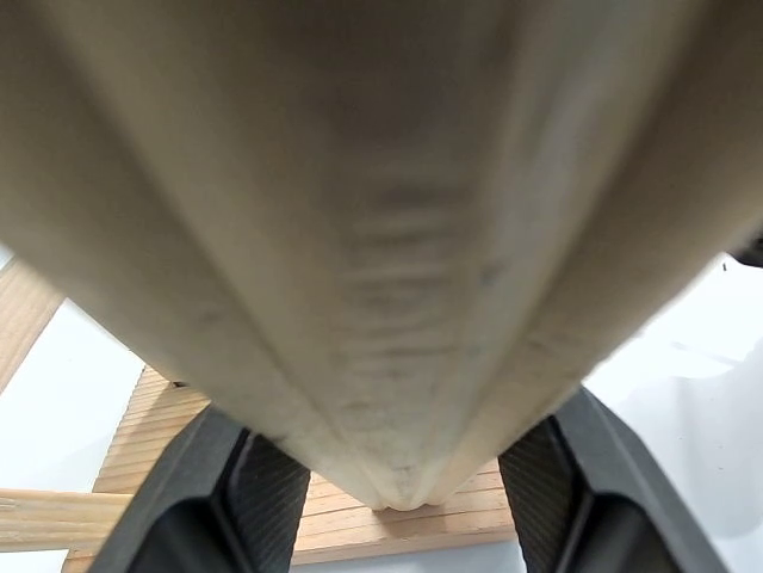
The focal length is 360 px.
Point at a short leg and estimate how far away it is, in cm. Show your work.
Pixel: (382, 239)
Endpoints: (19, 255), (718, 255)
Apparent size = 718 - 19 = 699 px
True size: about 7.5 cm
Distance from the camera = focal length * true size / apparent size = 360 * 7.5 / 699 = 3.9 cm
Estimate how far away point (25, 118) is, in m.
0.032
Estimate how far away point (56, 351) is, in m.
0.285
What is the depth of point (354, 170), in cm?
3.4
